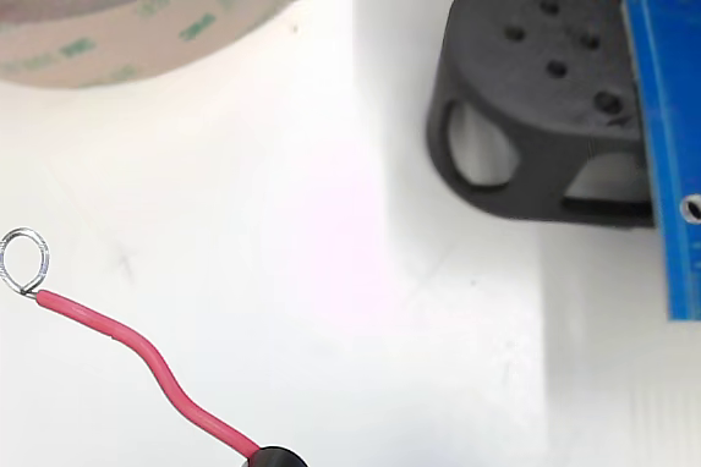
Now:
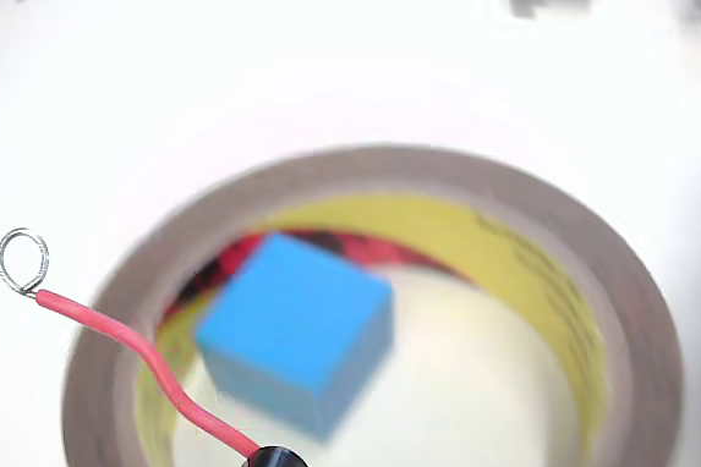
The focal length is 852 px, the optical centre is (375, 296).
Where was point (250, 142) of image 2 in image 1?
out of view
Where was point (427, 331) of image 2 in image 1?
out of view
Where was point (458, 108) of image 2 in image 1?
out of view
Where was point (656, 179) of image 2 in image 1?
out of view
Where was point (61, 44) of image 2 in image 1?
out of view
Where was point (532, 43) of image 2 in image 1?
out of view
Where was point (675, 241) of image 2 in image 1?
out of view
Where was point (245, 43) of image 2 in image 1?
out of view
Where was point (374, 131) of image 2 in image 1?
out of view
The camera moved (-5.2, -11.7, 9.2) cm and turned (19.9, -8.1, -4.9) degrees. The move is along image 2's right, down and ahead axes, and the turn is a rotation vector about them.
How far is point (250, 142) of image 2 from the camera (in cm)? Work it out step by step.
In image 1: out of view, so can't triangulate
Estimated depth ≈ 38.6 cm
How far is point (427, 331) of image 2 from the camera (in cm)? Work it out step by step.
In image 1: out of view, so can't triangulate
Estimated depth ≈ 32.0 cm
